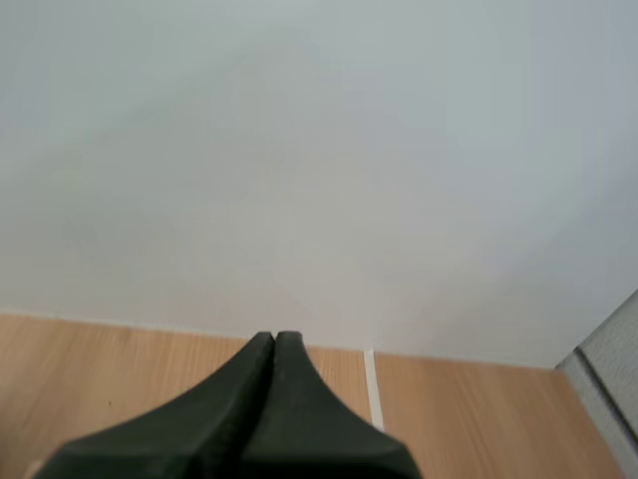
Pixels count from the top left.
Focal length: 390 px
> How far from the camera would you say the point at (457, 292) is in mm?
410
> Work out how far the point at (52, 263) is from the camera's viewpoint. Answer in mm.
366
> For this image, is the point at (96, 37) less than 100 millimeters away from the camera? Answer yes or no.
No
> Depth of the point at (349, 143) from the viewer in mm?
295
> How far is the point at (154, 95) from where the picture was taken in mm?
266
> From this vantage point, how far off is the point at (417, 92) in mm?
272
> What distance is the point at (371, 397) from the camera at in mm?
424
